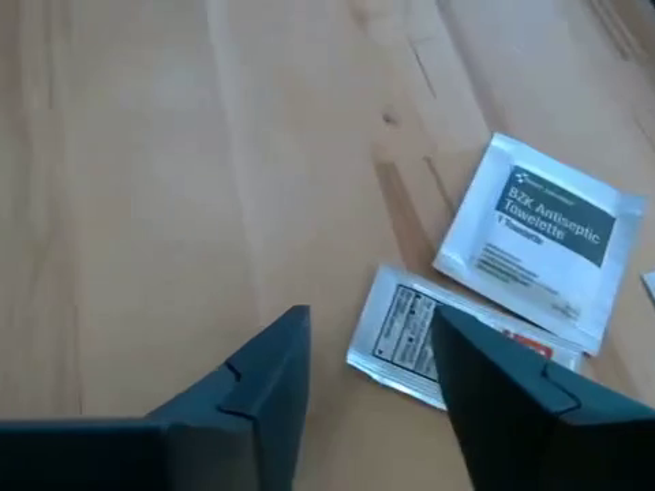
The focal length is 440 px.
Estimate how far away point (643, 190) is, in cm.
15.0
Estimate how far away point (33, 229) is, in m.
0.13
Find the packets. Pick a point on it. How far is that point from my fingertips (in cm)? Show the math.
Where the fingertips would meet: at (372, 322), depth ≈ 10.9 cm
Packets: at (539, 231), depth ≈ 14.0 cm
Ahead = object depth - fingertip depth = 14.0 - 10.9 = 3.1 cm
Right of the fingertips ≈ 5.6 cm
Down from the fingertips ≈ -2.4 cm
Straight-line distance = √(ahead² + right² + down²) = √(3.1² + 5.6² + (-2.4)²) = 6.8 cm
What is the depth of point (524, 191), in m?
0.14
